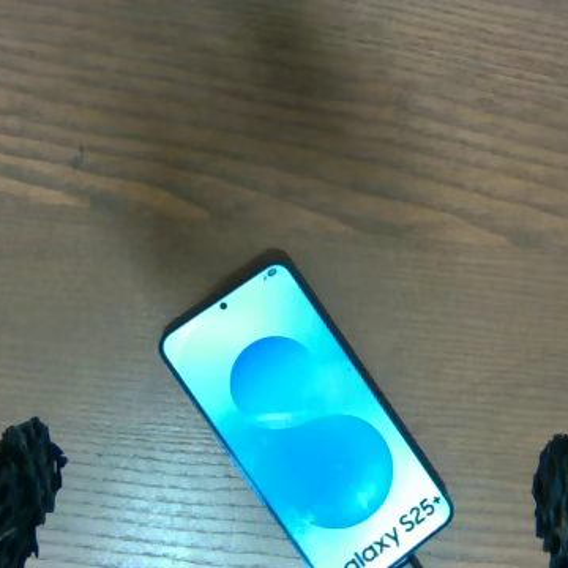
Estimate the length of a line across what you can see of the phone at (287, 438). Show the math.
True size ≈ 7.5 cm
Endpoints: (242, 470), (372, 381)
Apparent size = √((372 − 242)² + (470 − 381)²) = 158 px
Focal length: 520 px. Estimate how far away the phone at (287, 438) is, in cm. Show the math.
Distance from the camera = focal length × true size ÷ apparent size = 520 × 7.5 ÷ 158 = 24.7 cm
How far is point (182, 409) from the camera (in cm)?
24.9
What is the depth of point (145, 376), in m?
0.248
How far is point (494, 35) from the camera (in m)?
0.282
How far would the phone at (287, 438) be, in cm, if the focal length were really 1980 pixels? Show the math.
Distance from the camera = focal length × true size ÷ apparent size = 1980 × 7.5 ÷ 158 = 94.0 cm
